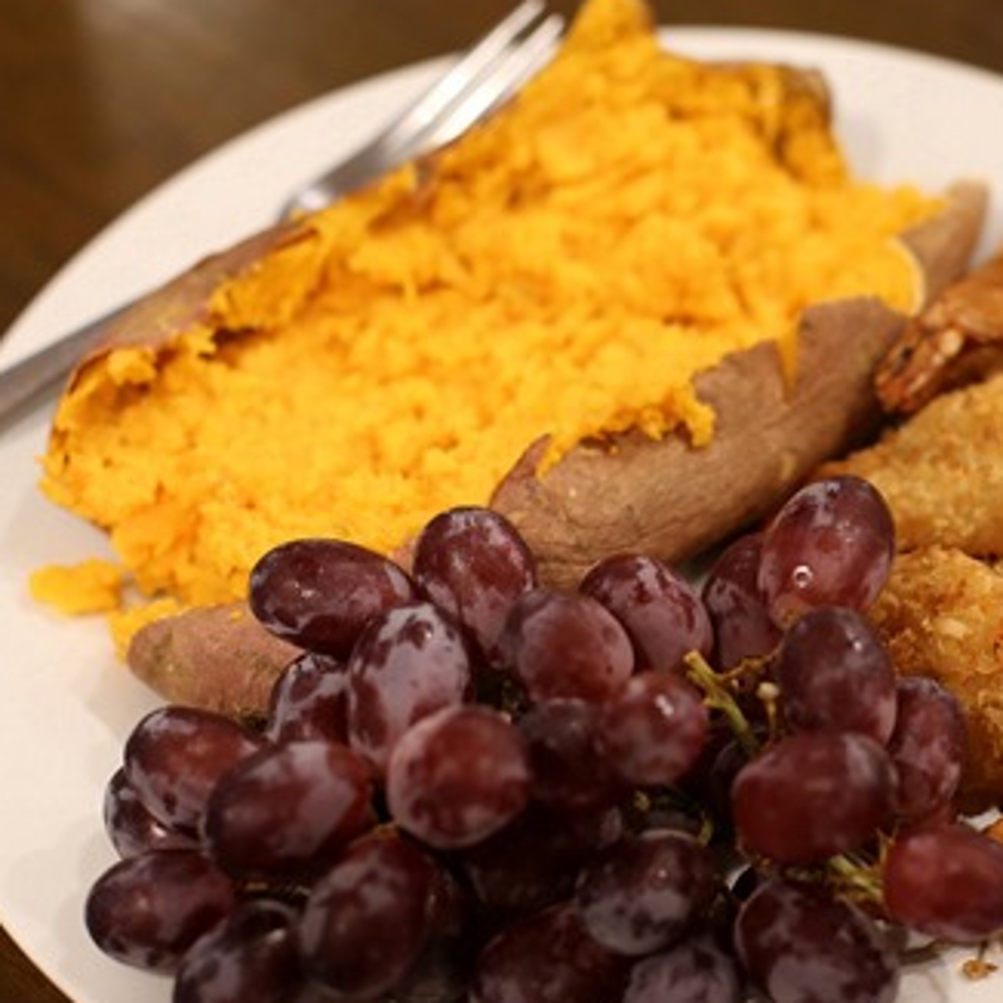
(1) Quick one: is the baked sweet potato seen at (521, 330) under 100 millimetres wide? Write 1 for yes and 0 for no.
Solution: 1
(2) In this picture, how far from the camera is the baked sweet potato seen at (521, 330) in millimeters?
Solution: The depth of the baked sweet potato seen at (521, 330) is 524 millimetres.
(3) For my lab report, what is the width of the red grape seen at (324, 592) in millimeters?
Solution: In reality, the red grape seen at (324, 592) is 17 millimetres wide.
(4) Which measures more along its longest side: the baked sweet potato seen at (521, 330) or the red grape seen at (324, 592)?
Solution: Between the baked sweet potato seen at (521, 330) and the red grape seen at (324, 592), the one that would be longer end to end is the baked sweet potato.
